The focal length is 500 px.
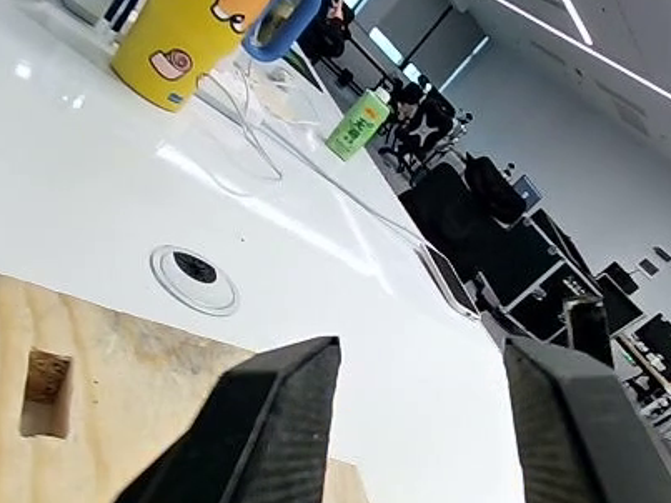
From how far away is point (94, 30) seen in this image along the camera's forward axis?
568mm

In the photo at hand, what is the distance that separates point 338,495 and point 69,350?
0.425 feet

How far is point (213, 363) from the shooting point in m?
0.24

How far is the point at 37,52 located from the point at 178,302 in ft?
0.85

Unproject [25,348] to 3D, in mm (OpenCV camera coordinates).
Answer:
(-104, 34, 189)

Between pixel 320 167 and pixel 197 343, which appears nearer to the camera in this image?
pixel 197 343

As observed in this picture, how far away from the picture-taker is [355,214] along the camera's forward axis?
2.446 feet

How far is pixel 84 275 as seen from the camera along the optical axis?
0.28 metres

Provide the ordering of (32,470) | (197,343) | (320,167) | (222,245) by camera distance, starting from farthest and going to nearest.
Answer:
1. (320,167)
2. (222,245)
3. (197,343)
4. (32,470)

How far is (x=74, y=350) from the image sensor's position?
201 mm

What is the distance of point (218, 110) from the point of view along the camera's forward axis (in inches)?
25.91

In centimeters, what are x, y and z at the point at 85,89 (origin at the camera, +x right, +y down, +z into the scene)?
(-19.1, -12.3, 45.1)

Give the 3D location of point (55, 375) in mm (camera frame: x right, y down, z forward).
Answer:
(-99, 46, 195)

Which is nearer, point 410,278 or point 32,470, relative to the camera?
point 32,470

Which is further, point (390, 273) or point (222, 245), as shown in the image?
point (390, 273)

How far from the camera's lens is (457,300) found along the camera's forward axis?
748 mm

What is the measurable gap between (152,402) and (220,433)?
0.15 m

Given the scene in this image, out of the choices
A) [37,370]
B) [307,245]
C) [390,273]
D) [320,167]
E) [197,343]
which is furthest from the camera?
[320,167]

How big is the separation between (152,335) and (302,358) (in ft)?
0.56

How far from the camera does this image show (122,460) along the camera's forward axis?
17.5cm

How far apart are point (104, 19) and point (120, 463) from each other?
1.557 feet

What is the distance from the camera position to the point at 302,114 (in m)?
1.01

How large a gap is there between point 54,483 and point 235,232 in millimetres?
289
